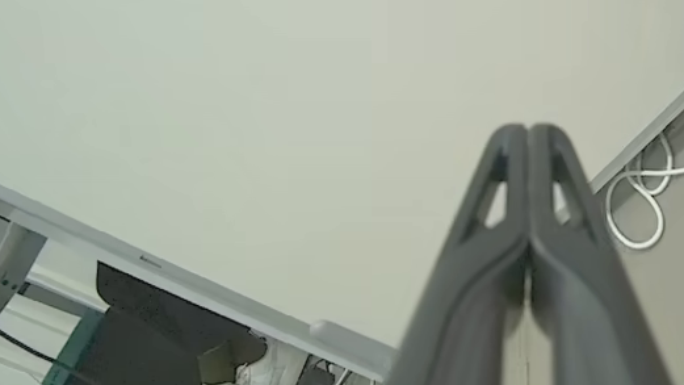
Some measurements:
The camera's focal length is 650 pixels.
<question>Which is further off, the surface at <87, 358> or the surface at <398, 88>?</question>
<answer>surface at <87, 358></answer>
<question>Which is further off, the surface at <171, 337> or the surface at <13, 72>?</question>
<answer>surface at <171, 337></answer>
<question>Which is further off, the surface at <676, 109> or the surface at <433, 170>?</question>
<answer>surface at <433, 170></answer>
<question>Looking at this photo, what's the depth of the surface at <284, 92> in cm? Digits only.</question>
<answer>82.0</answer>
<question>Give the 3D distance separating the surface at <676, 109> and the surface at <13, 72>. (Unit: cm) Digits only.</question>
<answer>79.7</answer>
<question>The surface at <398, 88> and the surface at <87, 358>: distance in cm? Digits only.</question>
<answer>136.9</answer>
